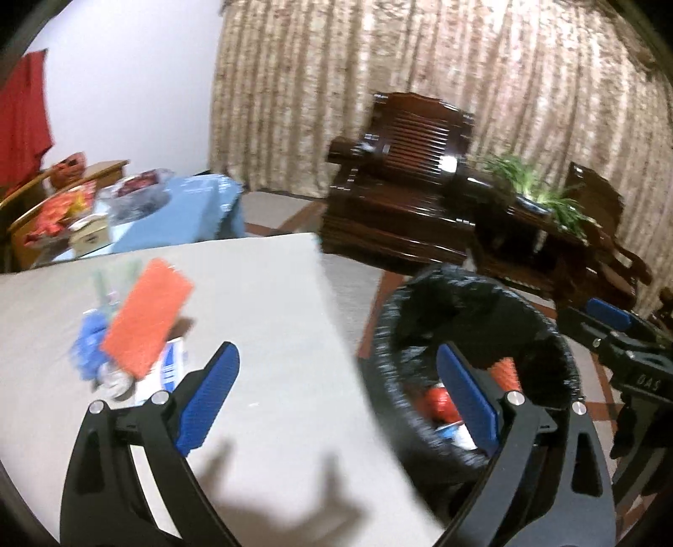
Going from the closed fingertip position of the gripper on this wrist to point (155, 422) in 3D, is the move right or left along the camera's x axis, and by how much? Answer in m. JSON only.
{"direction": "left", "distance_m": 0.054}

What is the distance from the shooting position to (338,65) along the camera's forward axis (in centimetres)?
151.7

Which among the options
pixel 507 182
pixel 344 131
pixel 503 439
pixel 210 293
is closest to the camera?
pixel 503 439

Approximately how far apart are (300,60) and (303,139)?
0.72 meters

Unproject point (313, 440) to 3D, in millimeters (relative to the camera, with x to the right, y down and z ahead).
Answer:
(-25, 158, 214)

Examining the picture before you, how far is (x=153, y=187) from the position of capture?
1.799 feet

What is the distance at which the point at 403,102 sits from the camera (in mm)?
1429

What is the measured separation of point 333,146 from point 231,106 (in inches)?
59.46

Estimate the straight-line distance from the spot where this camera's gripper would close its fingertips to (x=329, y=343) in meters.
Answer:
0.19

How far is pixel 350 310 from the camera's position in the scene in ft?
3.61

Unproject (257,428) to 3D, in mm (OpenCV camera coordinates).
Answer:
(-80, 150, 215)

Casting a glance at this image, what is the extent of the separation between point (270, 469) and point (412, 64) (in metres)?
2.11

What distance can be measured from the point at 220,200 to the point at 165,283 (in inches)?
28.26

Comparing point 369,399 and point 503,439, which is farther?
point 369,399

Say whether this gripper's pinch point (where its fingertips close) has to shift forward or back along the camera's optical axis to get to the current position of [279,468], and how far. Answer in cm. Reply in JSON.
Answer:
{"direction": "forward", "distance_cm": 5.4}

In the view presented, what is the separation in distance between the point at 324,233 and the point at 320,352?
113.2 cm

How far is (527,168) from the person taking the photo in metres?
1.26

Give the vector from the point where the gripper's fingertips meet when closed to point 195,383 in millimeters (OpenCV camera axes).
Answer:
(-51, 3, -54)

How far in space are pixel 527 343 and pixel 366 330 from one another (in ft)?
2.31

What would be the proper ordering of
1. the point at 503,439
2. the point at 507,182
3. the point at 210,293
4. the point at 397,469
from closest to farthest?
the point at 503,439, the point at 397,469, the point at 210,293, the point at 507,182

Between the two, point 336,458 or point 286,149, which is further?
point 286,149

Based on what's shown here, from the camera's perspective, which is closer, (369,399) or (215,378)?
(215,378)

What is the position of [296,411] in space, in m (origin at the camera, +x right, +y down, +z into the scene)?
(-0.043, 0.138, 0.237)

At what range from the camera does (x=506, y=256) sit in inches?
56.97

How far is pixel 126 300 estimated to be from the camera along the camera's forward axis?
20.8cm

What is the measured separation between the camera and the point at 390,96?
4.699ft

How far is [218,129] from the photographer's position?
1.99 m
